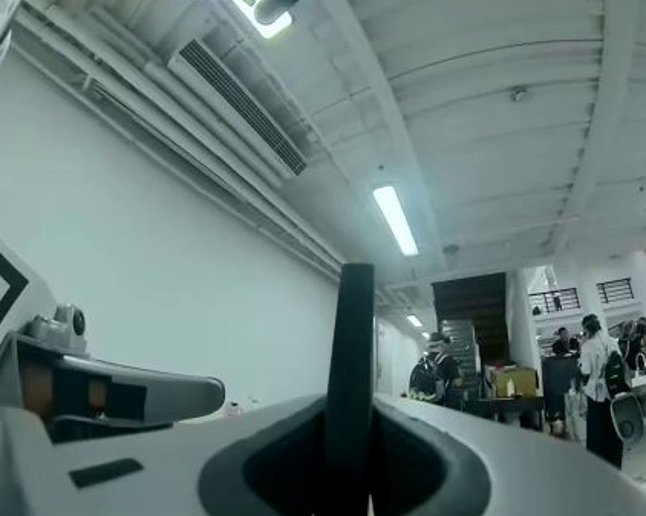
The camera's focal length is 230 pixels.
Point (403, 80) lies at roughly 1.30 m from the camera.
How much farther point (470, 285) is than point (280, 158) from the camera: 1.70 m.
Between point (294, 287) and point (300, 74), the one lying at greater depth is point (294, 287).
